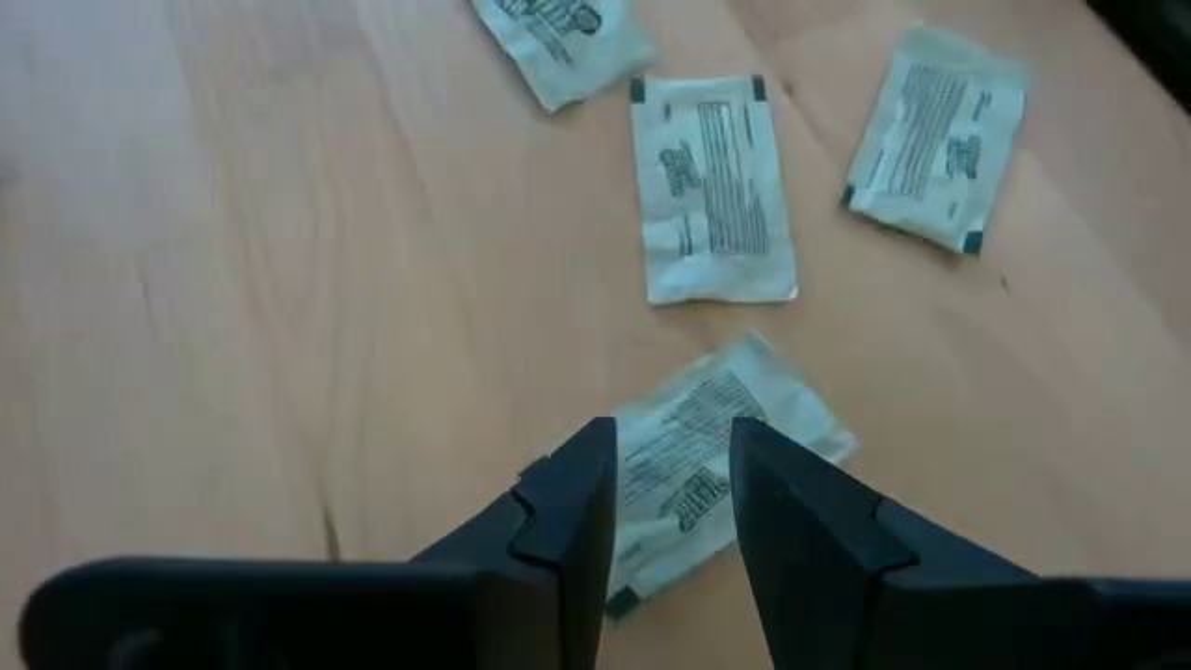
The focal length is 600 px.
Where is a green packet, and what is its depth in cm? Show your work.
Location: (936, 146)
Edges: (874, 112), (1008, 163)
Apparent size = sqrt((1008 - 874)**2 + (163 - 112)**2) = 143 px
Actual size ~ 3.5 cm
Depth = focal length * actual size / apparent size = 600 * 3.5 / 143 = 14.7 cm
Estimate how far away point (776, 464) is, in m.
0.084
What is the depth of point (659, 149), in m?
0.152
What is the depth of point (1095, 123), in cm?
15.5
